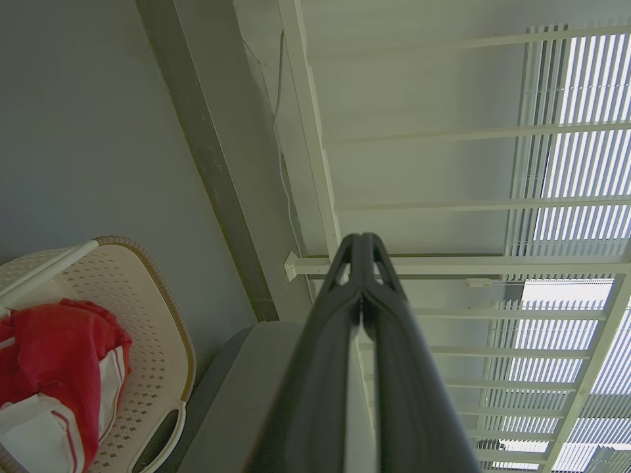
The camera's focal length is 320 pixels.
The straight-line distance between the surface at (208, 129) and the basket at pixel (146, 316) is 15 inches.
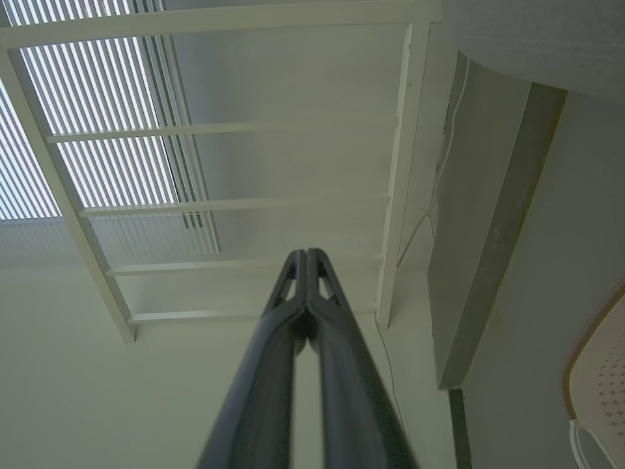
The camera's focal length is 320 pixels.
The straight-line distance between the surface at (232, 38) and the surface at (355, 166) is 19 inches.
